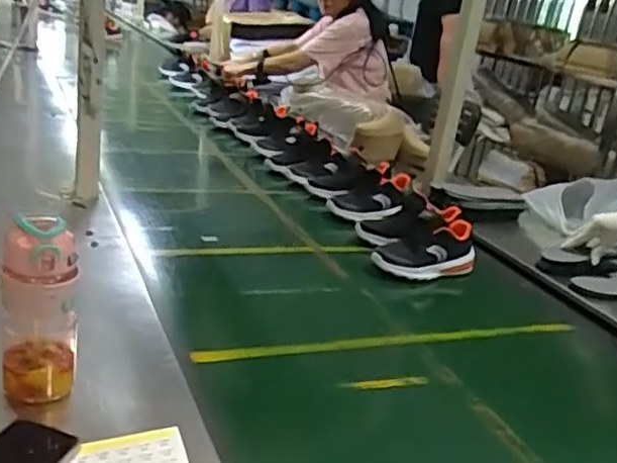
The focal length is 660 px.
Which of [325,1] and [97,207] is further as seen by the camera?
[325,1]

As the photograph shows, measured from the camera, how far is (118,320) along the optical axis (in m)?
0.875

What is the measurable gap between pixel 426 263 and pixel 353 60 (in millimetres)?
1233

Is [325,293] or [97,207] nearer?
[325,293]

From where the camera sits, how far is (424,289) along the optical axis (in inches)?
48.72

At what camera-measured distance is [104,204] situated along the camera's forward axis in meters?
1.255

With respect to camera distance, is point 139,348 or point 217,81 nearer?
point 139,348

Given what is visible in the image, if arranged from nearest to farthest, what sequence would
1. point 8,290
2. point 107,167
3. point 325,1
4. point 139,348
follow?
point 8,290 → point 139,348 → point 107,167 → point 325,1

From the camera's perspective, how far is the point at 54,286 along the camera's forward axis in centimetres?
64.7

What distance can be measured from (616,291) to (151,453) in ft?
3.039

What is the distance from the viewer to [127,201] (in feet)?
4.434

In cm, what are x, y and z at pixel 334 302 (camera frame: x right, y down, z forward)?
(4.2, 11.4, 106.6)

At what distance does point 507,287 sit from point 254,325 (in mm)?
528

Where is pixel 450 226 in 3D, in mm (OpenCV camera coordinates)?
(267, -9, 1246)

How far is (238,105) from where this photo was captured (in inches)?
83.58

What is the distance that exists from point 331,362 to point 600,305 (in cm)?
56.0

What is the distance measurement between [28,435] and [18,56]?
213.3cm

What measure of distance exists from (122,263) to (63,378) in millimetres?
384

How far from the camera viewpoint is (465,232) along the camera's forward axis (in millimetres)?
1259

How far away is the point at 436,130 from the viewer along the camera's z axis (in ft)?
5.511

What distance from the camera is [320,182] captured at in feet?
5.139

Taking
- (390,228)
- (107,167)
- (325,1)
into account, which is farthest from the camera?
(325,1)

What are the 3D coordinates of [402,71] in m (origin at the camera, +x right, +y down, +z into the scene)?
(0.398, -0.679, 2.818)
